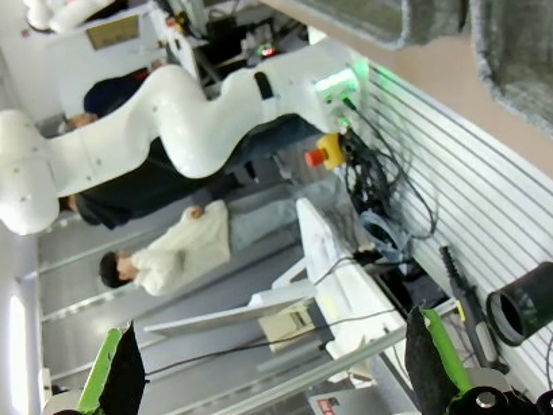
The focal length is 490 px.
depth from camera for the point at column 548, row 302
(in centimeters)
around 56.1 cm
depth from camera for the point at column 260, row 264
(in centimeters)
around 392.8 cm
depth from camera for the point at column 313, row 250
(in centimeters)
around 128.9 cm
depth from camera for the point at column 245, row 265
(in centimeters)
around 391.8 cm
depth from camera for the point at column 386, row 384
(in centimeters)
around 116.8 cm
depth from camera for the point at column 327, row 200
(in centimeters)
around 127.0 cm
